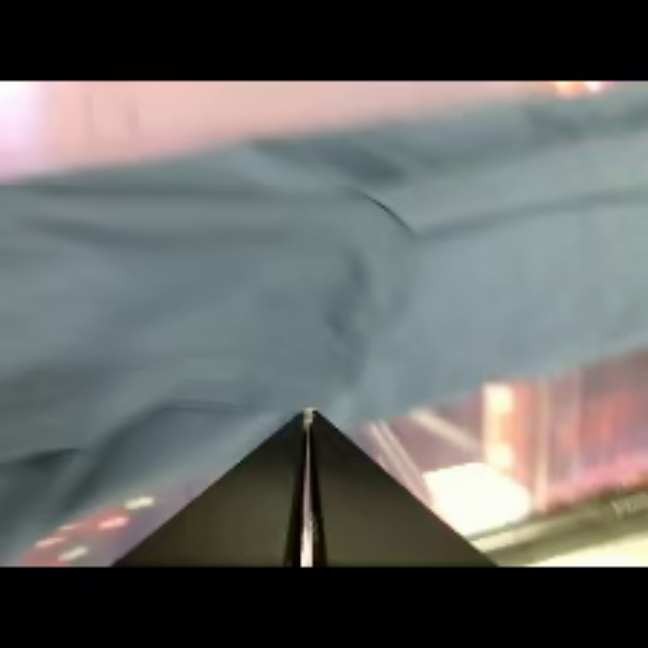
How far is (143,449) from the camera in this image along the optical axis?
13.34 inches

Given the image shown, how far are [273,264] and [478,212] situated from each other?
0.103 metres

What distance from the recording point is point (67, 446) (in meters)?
0.328

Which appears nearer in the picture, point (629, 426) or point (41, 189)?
point (41, 189)

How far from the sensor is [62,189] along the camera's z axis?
28.4cm

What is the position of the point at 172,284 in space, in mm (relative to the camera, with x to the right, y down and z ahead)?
(-58, -23, 310)

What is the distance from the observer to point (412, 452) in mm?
380

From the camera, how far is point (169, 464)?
13.61 inches

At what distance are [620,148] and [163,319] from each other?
23.4 cm

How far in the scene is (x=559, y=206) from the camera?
1.127 feet

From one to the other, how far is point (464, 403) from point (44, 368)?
21.4 centimetres

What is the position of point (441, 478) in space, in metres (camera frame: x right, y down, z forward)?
(0.078, 0.081, 0.393)

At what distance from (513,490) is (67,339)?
0.872 feet

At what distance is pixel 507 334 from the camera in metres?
0.365

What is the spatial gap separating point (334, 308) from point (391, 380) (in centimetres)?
5.4

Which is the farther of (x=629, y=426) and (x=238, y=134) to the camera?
(x=629, y=426)

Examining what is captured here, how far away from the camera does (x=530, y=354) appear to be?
37.4cm

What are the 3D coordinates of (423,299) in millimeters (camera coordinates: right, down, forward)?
(60, -18, 345)

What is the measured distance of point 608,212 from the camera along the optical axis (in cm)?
35.1

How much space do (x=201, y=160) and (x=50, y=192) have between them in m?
0.063
